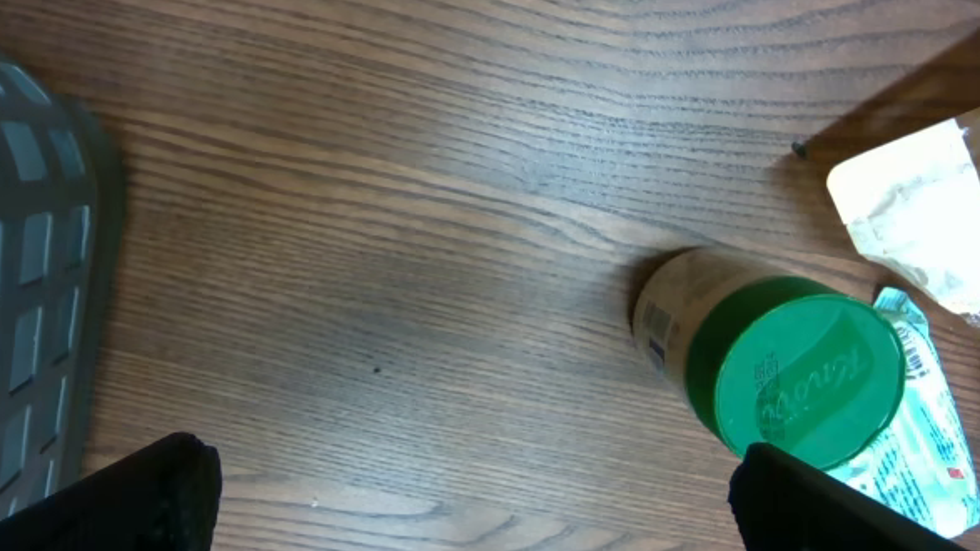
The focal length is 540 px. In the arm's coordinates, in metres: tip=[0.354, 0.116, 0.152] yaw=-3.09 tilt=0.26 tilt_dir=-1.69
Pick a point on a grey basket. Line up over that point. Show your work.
Grey basket: pixel (25, 154)
Going straight down, the gripper lands at: (454, 280)
Error right in the image ≈ -0.128 m
Error up in the image ≈ 0.055 m
Image right, in the arm's axes = (cos(yaw), sin(yaw)) = (cos(-3.09), sin(-3.09)) = (-0.999, -0.052)
Image up, in the arm's axes = (-sin(yaw), cos(yaw)) = (0.052, -0.999)
Move = error right × image right + error up × image up = -0.128 × (-0.999, -0.052) + 0.055 × (0.052, -0.999) = (0.131, -0.048) m
Target = tip + move = (0.354, 0.116) + (0.131, -0.048) = (0.485, 0.068) m
Distance to move = √(0.131² + (-0.048)²) = 0.140 m
Lined up before moving (within 0.02 m)? 0.140 ≥ 0.02, so no
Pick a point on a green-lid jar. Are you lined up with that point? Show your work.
Green-lid jar: pixel (778, 354)
Going straight down, the gripper lands at: (454, 280)
Error right in the image ≈ 0.105 m
Error up in the image ≈ -0.007 m
Image right, in the arm's axes = (cos(yaw), sin(yaw)) = (cos(-3.09), sin(-3.09)) = (-0.999, -0.052)
Image up, in the arm's axes = (-sin(yaw), cos(yaw)) = (0.052, -0.999)
Move = error right × image right + error up × image up = 0.105 × (-0.999, -0.052) + (-0.007) × (0.052, -0.999) = (-0.105, 0.002) m
Target = tip + move = (0.354, 0.116) + (-0.105, 0.002) = (0.249, 0.118) m
Distance to move = √((-0.105)² + 0.002²) = 0.105 m
Lined up (within 0.02 m)? 0.105 ≥ 0.02, so no
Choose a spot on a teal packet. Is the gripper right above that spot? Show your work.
Teal packet: pixel (912, 468)
Going straight down, the gripper lands at: (454, 280)
Error right in the image ≈ 0.212 m
Error up in the image ≈ -0.083 m
Image right, in the arm's axes = (cos(yaw), sin(yaw)) = (cos(-3.09), sin(-3.09)) = (-0.999, -0.052)
Image up, in the arm's axes = (-sin(yaw), cos(yaw)) = (0.052, -0.999)
Move = error right × image right + error up × image up = 0.212 × (-0.999, -0.052) + (-0.083) × (0.052, -0.999) = (-0.216, 0.072) m
Target = tip + move = (0.354, 0.116) + (-0.216, 0.072) = (0.138, 0.188) m
Distance to move = √((-0.216)² + 0.072²) = 0.228 m
Lined up (within 0.02 m)? 0.228 ≥ 0.02, so no
